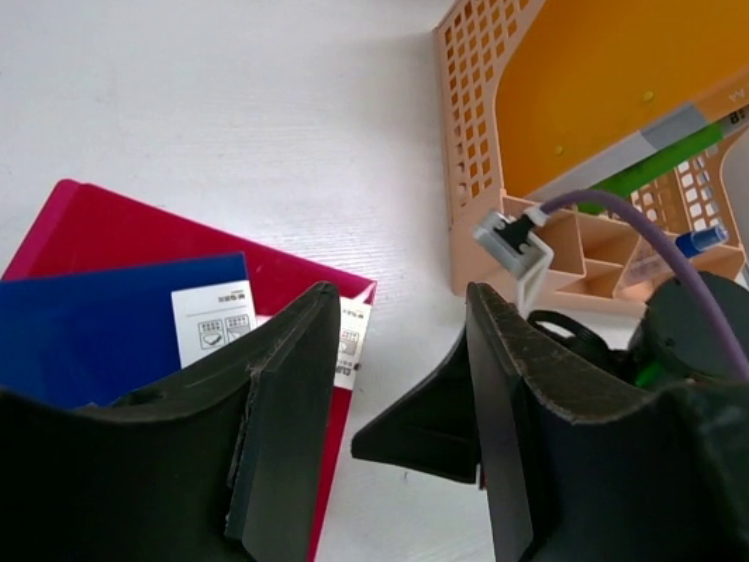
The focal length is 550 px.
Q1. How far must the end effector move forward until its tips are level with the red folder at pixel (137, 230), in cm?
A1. Approximately 15.9cm.

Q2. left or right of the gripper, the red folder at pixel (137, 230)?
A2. That's left.

